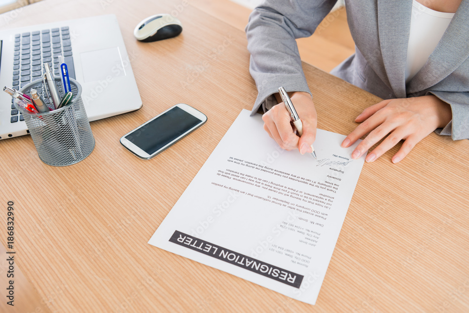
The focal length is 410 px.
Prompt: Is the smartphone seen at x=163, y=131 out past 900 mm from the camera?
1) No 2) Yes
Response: 1)

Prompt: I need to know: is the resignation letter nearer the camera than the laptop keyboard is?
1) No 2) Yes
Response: 2)

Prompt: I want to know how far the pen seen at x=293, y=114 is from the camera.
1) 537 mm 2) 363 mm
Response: 1)

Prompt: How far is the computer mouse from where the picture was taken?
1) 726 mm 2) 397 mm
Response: 1)

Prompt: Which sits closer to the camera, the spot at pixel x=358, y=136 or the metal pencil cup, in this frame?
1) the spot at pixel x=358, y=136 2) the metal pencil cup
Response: 2)

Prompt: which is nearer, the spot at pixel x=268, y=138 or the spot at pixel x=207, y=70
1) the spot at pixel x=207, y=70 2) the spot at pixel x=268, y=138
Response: 2)

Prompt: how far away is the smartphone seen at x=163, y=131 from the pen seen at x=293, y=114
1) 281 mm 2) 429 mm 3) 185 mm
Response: 3)

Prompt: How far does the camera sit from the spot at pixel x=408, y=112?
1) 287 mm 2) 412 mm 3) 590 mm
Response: 3)

